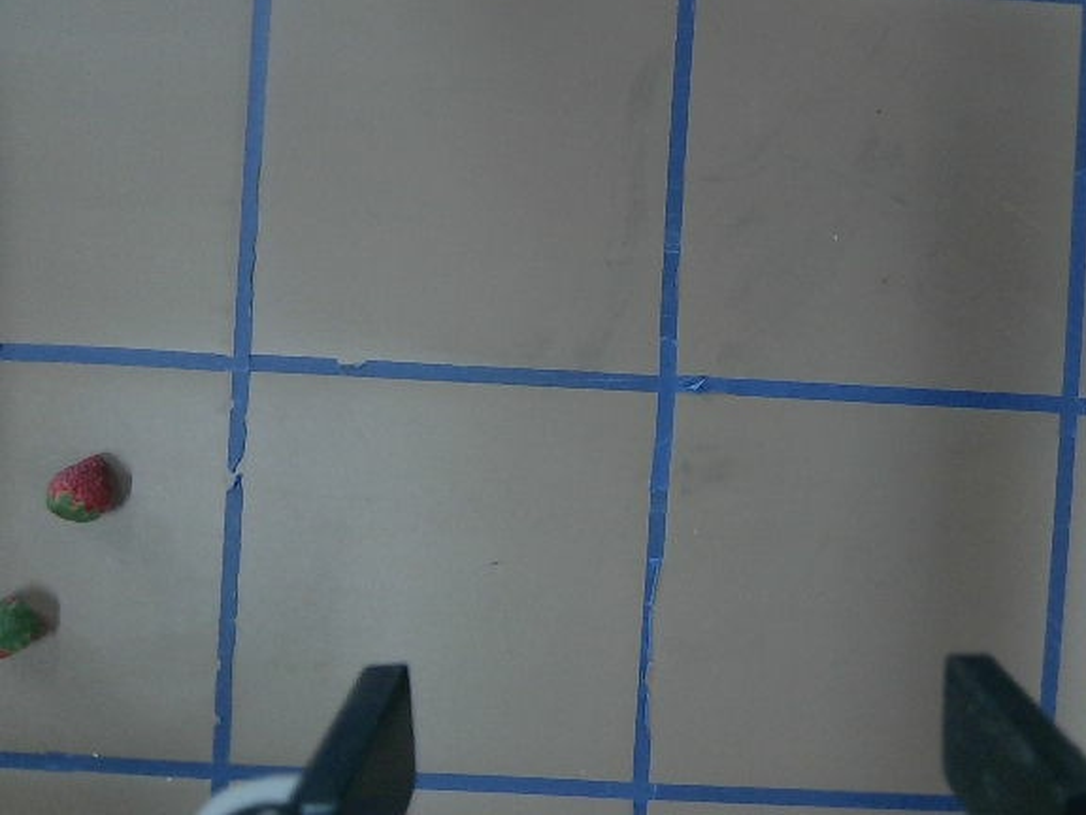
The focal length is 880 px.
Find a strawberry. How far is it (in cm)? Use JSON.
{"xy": [82, 493], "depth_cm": 47.2}
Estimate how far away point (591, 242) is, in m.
0.504
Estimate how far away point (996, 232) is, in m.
0.508
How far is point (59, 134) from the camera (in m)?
0.496
